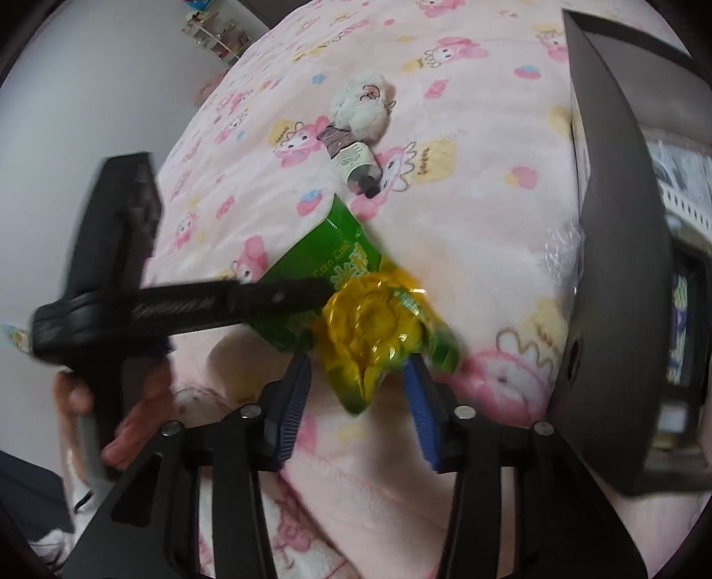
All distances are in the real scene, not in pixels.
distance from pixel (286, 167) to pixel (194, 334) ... 0.21 m.
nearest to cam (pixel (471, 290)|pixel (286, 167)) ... Pixel (471, 290).
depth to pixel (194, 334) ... 0.26 m.
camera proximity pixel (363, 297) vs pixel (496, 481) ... Pixel (496, 481).
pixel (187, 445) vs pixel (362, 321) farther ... Pixel (362, 321).
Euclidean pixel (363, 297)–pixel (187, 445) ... 0.10 m.
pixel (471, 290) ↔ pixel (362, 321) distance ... 0.06 m.
